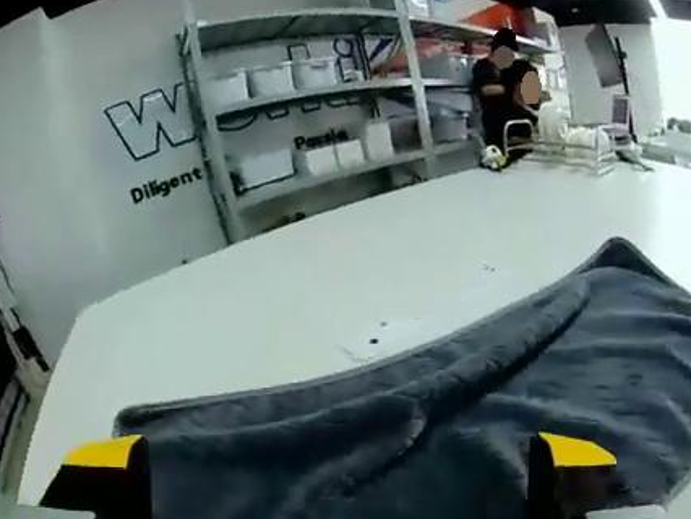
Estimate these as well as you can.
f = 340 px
Camera-wise, the point at (373, 137) or the point at (167, 150), which is closer? -> point at (167, 150)
Between the point at (552, 210) and the point at (536, 263), which is at greater depth? -> point at (552, 210)
Depth estimate for the point at (339, 506), please. Measure in inches. Number only. -> 7.5
Is it the point at (527, 446) or the point at (263, 184) that's farther from the camera? -> point at (263, 184)
